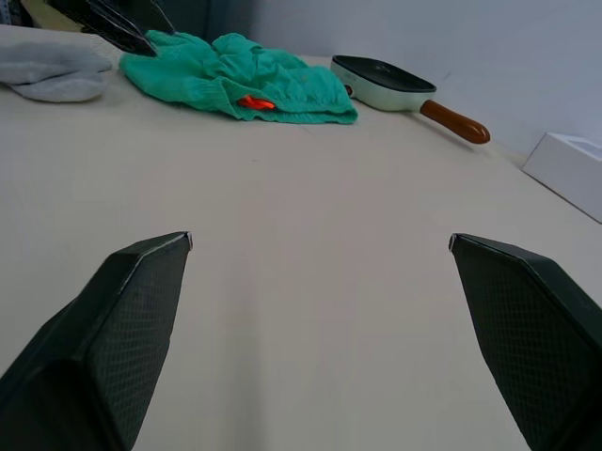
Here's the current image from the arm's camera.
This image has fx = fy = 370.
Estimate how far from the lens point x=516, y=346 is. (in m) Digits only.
0.071
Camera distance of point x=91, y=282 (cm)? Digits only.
6.6
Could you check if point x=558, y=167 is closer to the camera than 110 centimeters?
Yes.
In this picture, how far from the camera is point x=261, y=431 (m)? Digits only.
0.154
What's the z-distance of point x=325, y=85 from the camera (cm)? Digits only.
52.9
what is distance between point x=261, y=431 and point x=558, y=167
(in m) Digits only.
0.578
